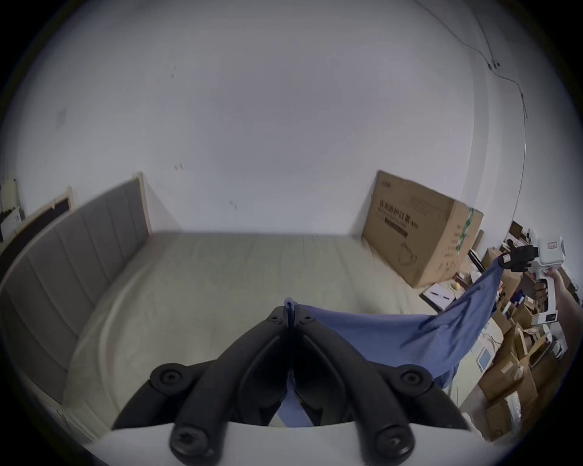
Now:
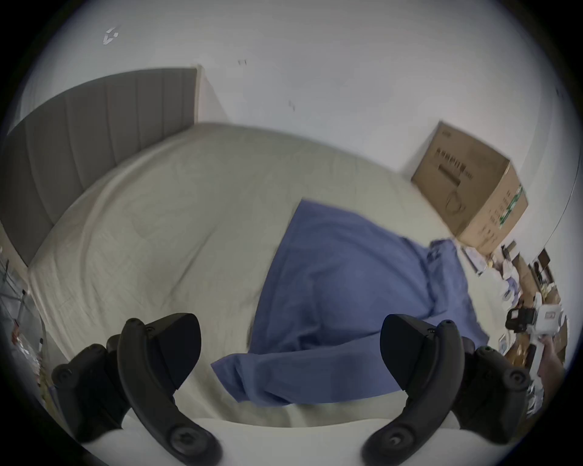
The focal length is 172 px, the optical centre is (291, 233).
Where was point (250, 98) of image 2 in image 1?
[193, 203]
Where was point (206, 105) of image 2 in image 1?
[155, 214]
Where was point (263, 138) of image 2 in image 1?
[213, 247]
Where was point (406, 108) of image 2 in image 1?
[342, 173]
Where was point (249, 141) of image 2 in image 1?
[201, 257]
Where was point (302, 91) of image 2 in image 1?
[239, 188]
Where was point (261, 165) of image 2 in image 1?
[216, 296]
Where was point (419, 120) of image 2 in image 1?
[357, 179]
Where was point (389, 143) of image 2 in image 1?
[333, 212]
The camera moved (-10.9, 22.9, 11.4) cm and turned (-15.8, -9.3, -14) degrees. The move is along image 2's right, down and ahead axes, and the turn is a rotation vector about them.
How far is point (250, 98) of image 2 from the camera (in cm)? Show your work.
Match in image 1: (193, 203)
Lens distortion: too large to triangulate
Estimated depth ≈ 76.9 cm
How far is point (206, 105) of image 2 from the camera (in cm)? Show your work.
Match in image 1: (155, 214)
Lens distortion: too large to triangulate
Estimated depth ≈ 78.2 cm
